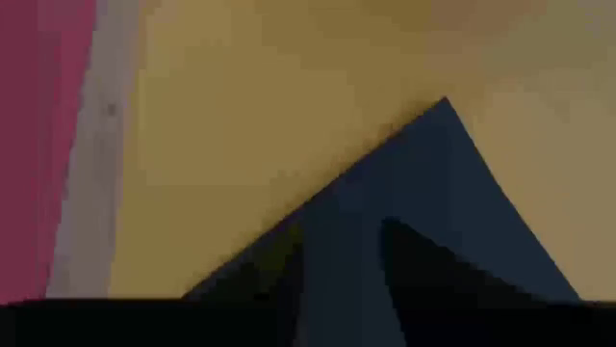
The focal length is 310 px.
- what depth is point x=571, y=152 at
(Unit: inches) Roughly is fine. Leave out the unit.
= 6
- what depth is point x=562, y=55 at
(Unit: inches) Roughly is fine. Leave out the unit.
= 6
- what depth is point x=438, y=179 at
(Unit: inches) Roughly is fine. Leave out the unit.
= 6
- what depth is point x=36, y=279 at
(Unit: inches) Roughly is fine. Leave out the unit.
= 5
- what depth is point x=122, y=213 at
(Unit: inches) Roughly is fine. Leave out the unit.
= 5
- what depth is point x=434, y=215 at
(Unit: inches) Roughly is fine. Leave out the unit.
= 6
